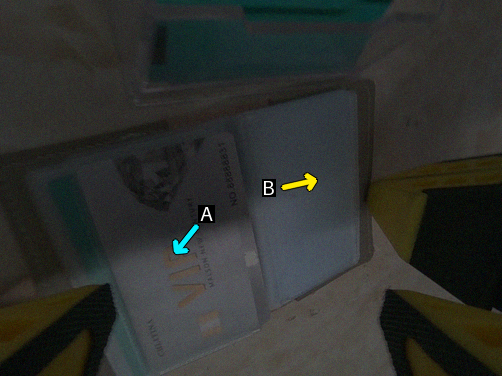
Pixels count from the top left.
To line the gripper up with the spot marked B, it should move three centimetres to the right and one centimetre up.
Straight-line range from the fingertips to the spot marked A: four centimetres.
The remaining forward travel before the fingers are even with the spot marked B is six centimetres.
